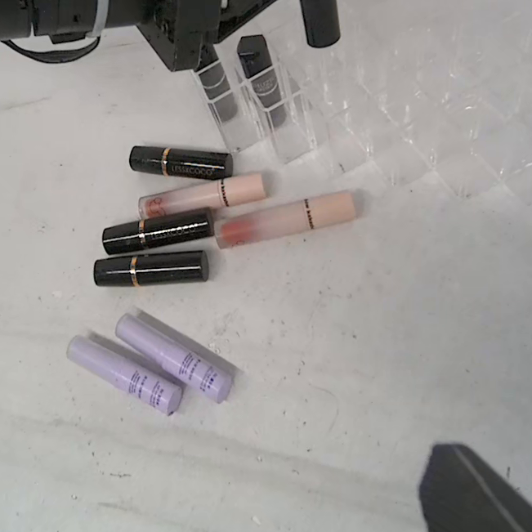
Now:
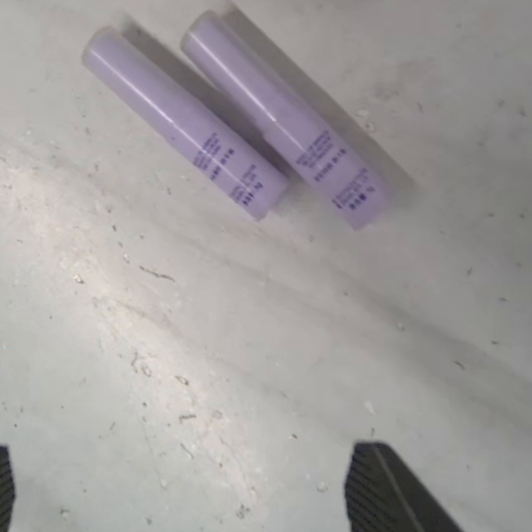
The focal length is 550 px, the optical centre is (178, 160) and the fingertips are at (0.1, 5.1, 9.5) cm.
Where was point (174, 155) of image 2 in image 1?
[121, 394]
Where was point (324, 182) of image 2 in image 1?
[193, 379]
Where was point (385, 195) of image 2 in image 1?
[229, 381]
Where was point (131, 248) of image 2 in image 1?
[104, 463]
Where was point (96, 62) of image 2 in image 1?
[73, 353]
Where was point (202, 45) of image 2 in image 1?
[125, 329]
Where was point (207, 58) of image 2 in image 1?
[128, 335]
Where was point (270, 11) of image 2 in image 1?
[158, 308]
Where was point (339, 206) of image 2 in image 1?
[204, 390]
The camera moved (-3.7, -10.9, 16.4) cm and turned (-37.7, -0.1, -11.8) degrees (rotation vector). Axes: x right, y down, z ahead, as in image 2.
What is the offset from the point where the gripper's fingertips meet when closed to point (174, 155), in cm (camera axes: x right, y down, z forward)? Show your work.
Match in image 1: (121, 394)
Lens distortion: small, but non-square pixels can throw off triangulation
Depth ≈ 19.8 cm
Right of the camera = (x − centre x) × depth ÷ focal length = (174 − 178) × 19.8 ÷ 550 = -0.1 cm
Down from the camera = (y − centre y) × depth ÷ focal length = (155 − 160) × 19.8 ÷ 550 = -0.2 cm
From the fingertips = (right, down, depth) − fingertips = (-0.1, -0.2, 19.8) − (0.1, 5.1, 9.5) = (-0.2, -5.3, 10.3) cm
If I closed now, would that point be between the fingertips? no
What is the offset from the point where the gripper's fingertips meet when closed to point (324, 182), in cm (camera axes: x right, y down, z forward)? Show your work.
Match in image 1: (193, 379)
Lens distortion: small, but non-square pixels can throw off triangulation
Depth ≈ 16.9 cm
Right of the camera = (x − centre x) × depth ÷ focal length = (324 − 178) × 16.9 ÷ 550 = 4.5 cm
Down from the camera = (y − centre y) × depth ÷ focal length = (182 − 160) × 16.9 ÷ 550 = 0.7 cm
From the fingertips = (right, down, depth) − fingertips = (4.5, 0.7, 16.9) − (0.1, 5.1, 9.5) = (4.4, -4.4, 7.4) cm
If I closed now, would that point be between the fingertips? no
